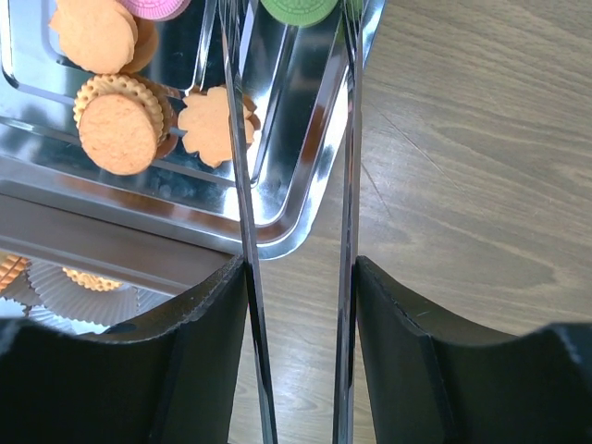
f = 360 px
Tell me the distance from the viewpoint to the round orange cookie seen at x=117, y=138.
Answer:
About 19.8 cm
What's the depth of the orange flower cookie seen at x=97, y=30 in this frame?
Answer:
About 18.0 cm
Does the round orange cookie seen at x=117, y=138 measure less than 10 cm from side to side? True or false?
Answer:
True
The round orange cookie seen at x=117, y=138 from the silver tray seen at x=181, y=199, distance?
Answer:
About 5.3 cm
